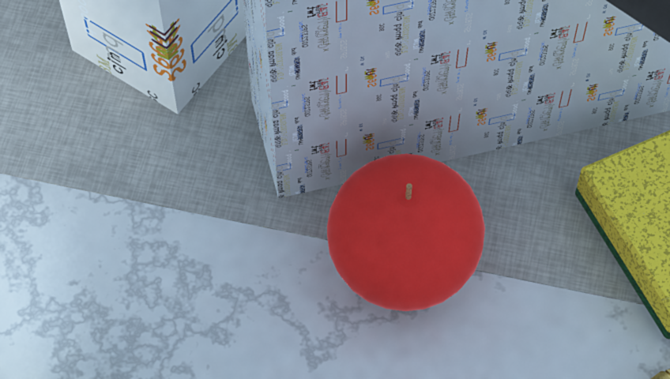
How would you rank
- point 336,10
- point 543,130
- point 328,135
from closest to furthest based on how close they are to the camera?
point 336,10 < point 328,135 < point 543,130

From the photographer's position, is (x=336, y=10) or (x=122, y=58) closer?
(x=336, y=10)

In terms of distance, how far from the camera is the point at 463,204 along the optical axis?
2.331 feet

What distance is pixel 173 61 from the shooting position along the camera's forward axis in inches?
30.09

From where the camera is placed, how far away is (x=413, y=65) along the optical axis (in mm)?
705

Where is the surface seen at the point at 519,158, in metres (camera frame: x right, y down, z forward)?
(0.091, -0.015, 0.790)

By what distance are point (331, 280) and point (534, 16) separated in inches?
6.35

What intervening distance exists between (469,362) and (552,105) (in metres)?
0.13

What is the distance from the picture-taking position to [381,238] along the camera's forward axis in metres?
0.70

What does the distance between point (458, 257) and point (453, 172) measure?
0.04m

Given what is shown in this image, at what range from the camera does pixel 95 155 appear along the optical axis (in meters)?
0.79

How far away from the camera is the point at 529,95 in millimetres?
754

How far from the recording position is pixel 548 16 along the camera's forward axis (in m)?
0.70

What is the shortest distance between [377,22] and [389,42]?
0.02m

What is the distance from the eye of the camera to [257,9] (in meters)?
0.67

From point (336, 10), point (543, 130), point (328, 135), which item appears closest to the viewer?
point (336, 10)

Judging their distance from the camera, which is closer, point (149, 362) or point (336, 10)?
point (336, 10)

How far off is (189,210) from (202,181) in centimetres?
1.7

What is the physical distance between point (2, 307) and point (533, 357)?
250mm

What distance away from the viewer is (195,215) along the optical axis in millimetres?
776

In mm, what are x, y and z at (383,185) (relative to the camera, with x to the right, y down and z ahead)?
(22, -2, 708)

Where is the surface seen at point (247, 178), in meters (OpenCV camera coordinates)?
(-0.043, -0.005, 0.785)
